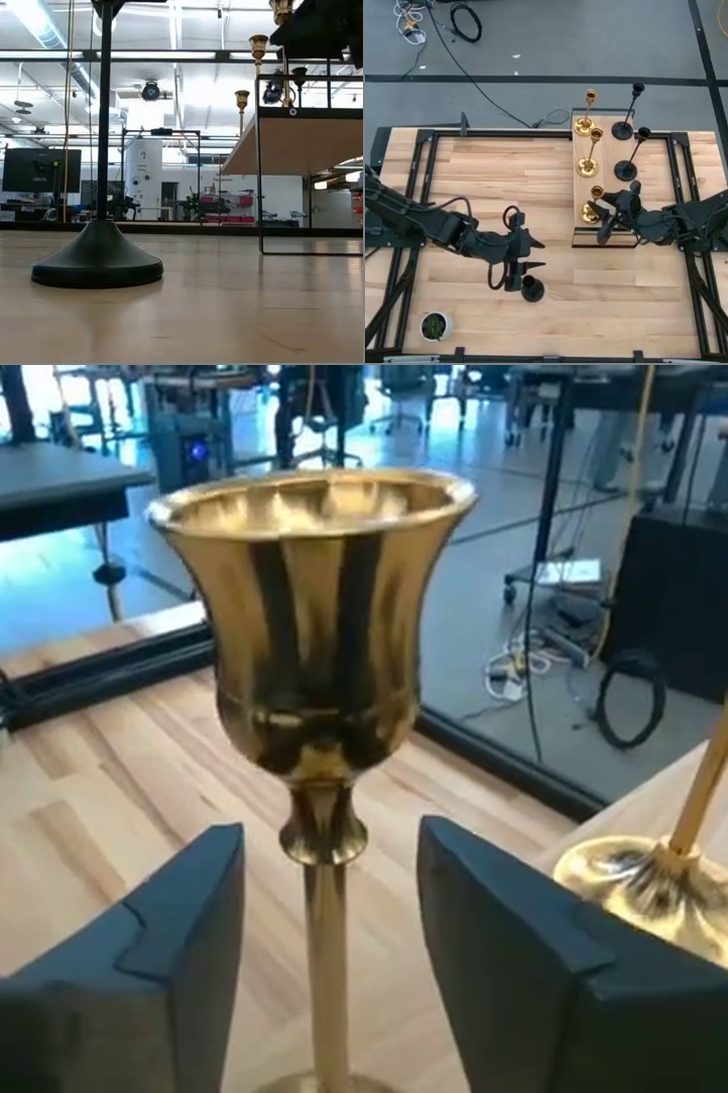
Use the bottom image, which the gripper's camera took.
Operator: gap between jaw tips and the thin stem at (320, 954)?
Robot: 1.8 cm
